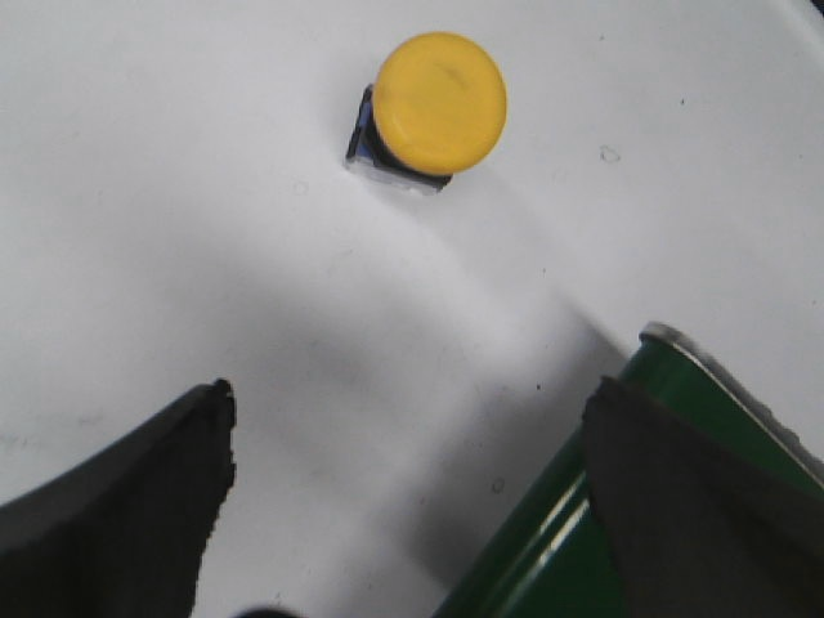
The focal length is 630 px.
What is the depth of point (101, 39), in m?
0.224
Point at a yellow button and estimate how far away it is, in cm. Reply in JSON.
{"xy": [439, 97], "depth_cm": 17.5}
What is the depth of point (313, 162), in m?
0.239
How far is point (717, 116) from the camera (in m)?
0.273
